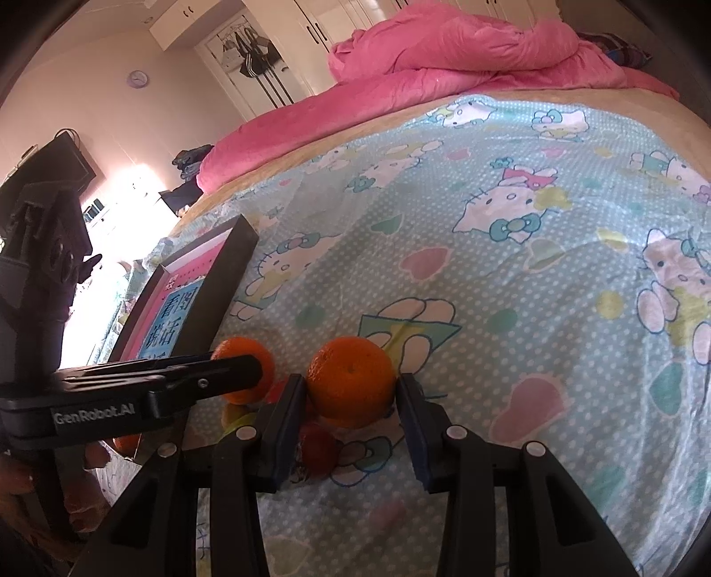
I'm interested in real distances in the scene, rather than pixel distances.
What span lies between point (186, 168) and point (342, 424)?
2.405 meters

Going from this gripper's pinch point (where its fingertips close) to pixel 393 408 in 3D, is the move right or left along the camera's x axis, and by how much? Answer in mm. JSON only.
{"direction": "right", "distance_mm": 20}

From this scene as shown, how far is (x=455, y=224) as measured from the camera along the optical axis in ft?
0.620

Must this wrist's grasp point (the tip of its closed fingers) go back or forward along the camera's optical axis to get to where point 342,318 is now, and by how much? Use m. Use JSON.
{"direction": "forward", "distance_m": 0.054}

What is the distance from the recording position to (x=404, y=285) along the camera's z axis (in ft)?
0.578

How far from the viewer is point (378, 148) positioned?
1.156 feet

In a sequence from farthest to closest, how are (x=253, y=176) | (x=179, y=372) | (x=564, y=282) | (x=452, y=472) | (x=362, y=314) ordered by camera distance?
(x=253, y=176) → (x=362, y=314) → (x=564, y=282) → (x=179, y=372) → (x=452, y=472)

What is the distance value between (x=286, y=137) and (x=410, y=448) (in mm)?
754

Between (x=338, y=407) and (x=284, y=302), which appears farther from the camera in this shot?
(x=284, y=302)

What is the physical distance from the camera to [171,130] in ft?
5.258

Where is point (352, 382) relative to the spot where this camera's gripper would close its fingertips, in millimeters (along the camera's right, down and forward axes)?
(-1, -8, -23)

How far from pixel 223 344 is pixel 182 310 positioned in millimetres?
192

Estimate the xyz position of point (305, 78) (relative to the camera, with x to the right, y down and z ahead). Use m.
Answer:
(-0.451, -2.247, 1.891)

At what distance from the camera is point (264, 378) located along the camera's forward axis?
14.6cm

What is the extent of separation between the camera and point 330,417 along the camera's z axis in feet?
0.362

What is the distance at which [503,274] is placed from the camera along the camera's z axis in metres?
0.145

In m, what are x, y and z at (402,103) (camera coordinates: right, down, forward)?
(0.118, -0.488, 0.497)

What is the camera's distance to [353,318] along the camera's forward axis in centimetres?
18.0

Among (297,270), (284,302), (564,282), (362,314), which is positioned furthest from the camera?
(297,270)

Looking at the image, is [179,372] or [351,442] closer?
[179,372]

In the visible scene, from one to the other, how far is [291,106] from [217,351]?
0.866 m

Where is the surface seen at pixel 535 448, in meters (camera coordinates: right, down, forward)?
(0.055, 0.042, 0.061)

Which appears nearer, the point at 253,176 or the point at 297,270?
the point at 297,270

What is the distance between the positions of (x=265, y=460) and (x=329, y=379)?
4.6 cm

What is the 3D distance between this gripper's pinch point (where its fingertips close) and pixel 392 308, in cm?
6.0

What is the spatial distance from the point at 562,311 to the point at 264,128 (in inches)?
33.78

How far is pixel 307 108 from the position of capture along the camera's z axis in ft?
1.949
